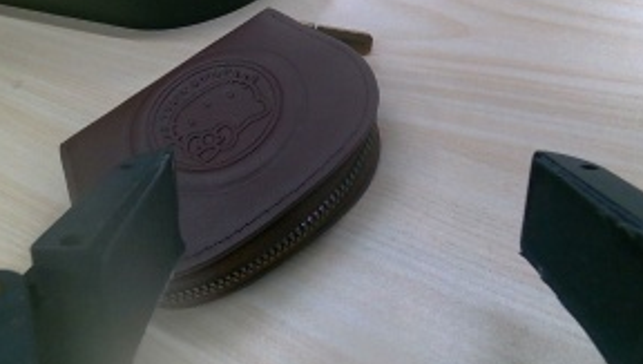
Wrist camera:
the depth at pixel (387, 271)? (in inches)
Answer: 6.0 in
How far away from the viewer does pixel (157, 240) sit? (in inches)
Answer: 3.4 in
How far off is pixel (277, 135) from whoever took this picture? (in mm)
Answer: 153 mm
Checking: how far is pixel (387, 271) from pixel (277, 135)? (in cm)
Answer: 5.4 cm
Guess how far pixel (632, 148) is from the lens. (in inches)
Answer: 6.1 in
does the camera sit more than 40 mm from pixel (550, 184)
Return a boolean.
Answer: true
